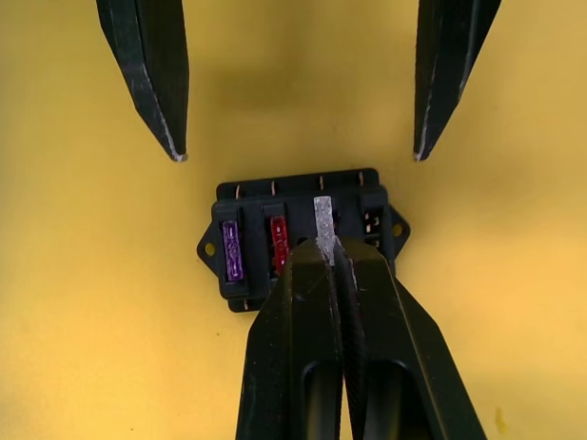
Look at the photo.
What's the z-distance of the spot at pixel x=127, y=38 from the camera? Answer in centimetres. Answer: 9.1 cm
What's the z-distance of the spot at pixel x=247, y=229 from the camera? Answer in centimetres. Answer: 13.9 cm
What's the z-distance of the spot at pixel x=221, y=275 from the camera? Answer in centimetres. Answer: 14.0 cm
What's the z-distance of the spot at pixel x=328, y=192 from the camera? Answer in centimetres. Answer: 14.0 cm
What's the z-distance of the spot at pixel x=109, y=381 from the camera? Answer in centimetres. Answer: 15.1 cm
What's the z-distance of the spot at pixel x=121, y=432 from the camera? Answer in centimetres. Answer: 15.0 cm
